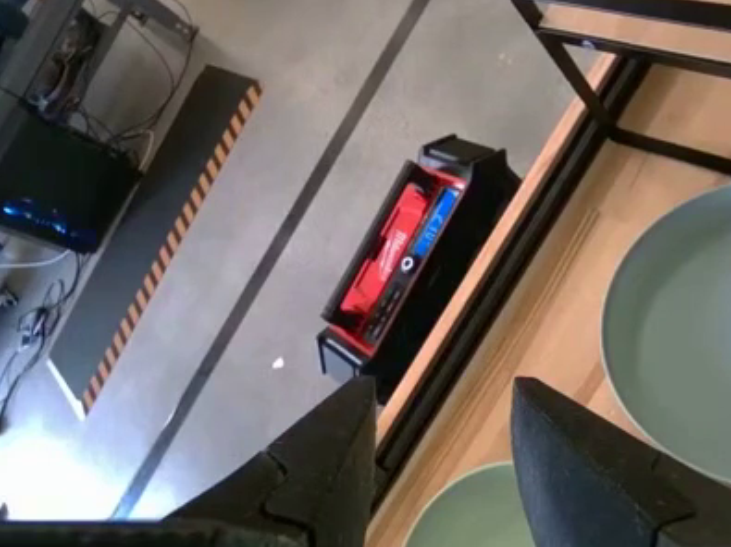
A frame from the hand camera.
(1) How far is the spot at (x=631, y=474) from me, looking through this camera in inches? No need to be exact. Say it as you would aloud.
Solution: Three inches
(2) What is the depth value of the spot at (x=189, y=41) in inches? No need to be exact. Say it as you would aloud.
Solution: One hundred seventeen inches
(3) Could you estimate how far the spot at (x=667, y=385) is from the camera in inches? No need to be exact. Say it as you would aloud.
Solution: Fifteen inches
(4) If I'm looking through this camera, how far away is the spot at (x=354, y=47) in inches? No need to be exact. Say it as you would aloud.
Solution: Eighty-five inches
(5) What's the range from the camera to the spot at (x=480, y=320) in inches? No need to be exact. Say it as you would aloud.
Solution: Eighteen inches
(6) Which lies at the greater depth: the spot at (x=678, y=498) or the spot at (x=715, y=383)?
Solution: The spot at (x=715, y=383)
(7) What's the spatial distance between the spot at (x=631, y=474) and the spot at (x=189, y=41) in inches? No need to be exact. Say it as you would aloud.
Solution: One hundred twenty-seven inches
